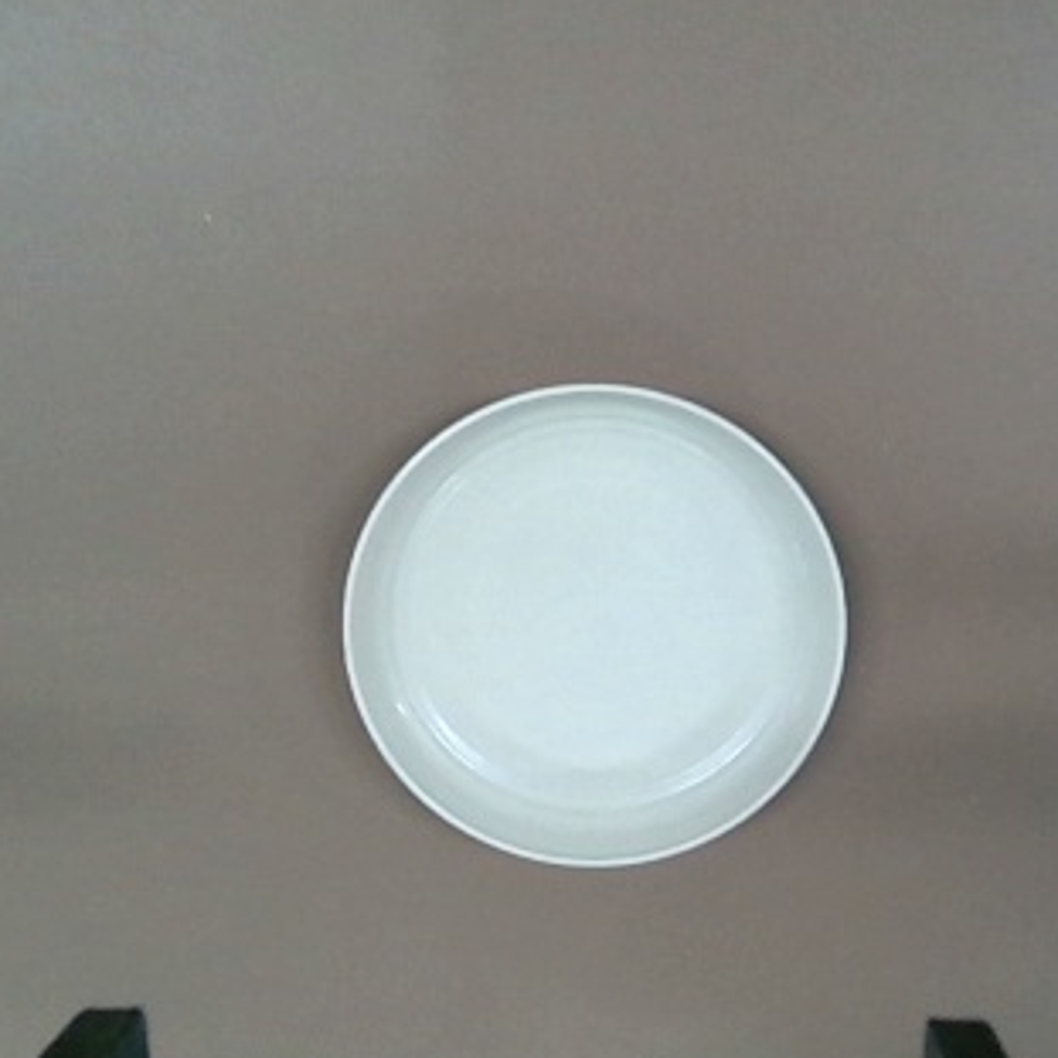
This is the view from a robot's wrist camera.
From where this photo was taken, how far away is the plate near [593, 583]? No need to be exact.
21 inches
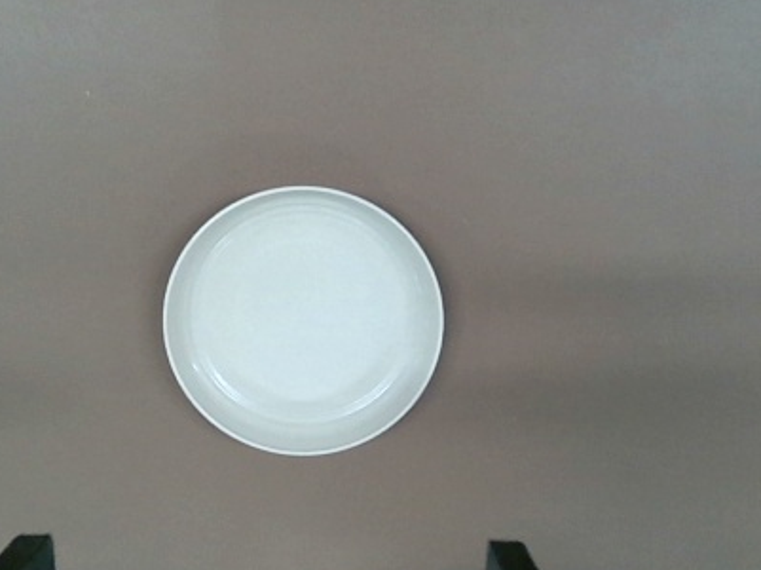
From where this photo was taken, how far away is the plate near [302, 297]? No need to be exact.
21 inches
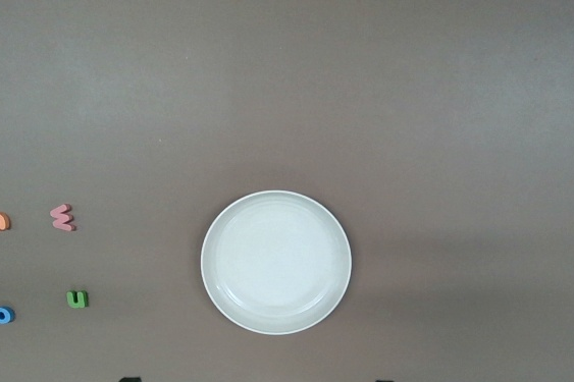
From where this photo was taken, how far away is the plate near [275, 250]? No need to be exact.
21 inches
